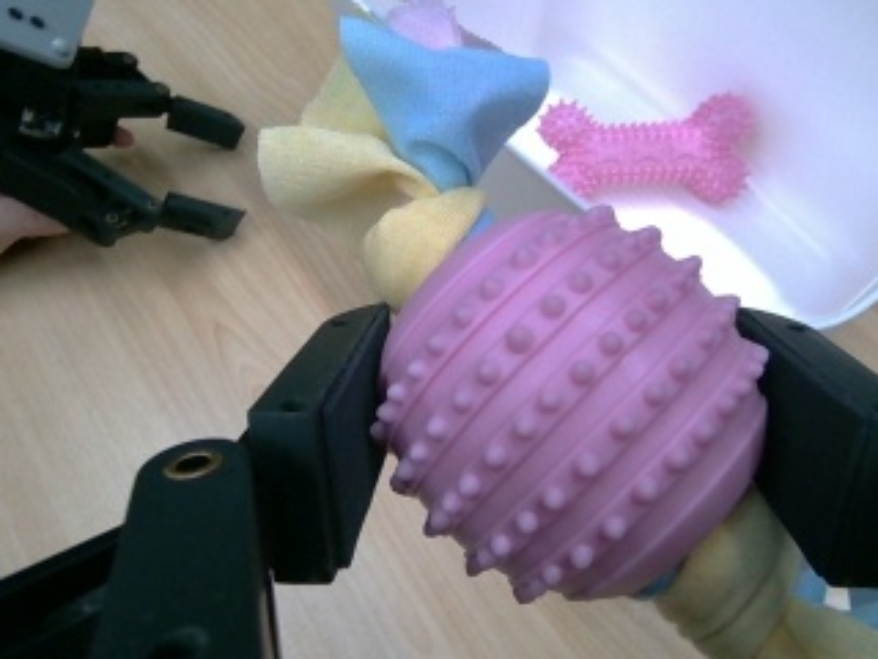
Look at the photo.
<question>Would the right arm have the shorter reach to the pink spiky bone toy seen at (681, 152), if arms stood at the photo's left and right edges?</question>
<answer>yes</answer>
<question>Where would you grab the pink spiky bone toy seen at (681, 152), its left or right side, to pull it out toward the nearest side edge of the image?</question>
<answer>right</answer>
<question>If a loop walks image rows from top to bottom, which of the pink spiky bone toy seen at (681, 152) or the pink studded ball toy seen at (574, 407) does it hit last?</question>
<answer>the pink studded ball toy</answer>
